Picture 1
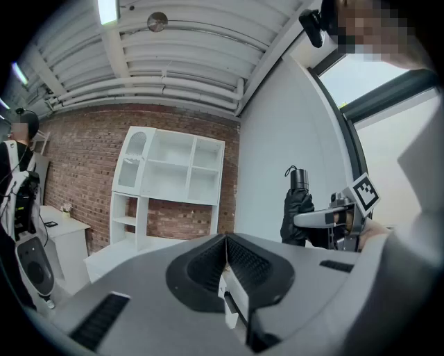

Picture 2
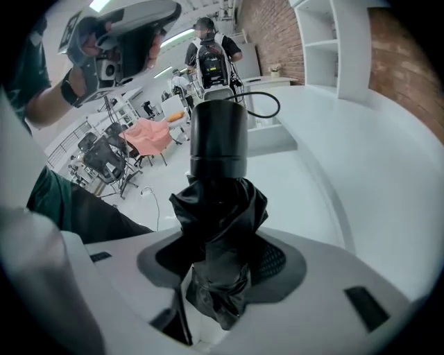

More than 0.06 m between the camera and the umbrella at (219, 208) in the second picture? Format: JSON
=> {"estimate": true}
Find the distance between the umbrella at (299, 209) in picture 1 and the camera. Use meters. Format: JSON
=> {"estimate_m": 0.177}
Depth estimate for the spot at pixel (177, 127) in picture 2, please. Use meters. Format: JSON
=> {"estimate_m": 2.152}
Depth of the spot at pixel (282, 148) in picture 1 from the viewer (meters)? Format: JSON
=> {"estimate_m": 0.738}
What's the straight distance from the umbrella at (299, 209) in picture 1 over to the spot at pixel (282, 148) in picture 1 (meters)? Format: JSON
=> {"estimate_m": 0.701}
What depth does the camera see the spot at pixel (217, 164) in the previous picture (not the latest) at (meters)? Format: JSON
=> {"estimate_m": 1.046}
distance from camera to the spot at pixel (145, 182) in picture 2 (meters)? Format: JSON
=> {"estimate_m": 1.557}
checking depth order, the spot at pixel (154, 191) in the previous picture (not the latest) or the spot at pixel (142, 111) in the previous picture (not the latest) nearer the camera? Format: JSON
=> {"estimate": "spot at pixel (154, 191) in the previous picture (not the latest)"}
